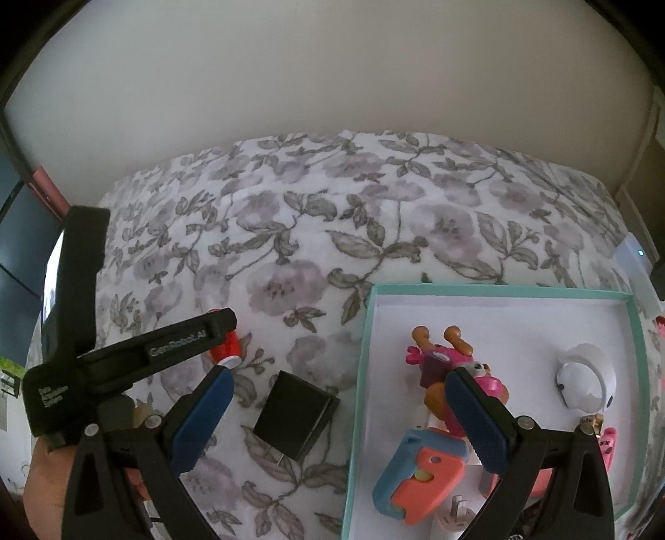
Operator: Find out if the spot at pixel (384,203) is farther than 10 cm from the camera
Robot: yes
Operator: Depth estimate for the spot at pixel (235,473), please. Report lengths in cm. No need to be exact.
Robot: Around 16 cm.
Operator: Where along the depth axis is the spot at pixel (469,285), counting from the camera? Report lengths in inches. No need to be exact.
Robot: Its depth is about 7 in.
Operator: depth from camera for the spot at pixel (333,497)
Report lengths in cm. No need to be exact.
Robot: I'd estimate 14 cm.
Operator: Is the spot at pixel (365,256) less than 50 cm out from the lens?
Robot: yes
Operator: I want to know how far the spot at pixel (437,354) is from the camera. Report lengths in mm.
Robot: About 144 mm from the camera.
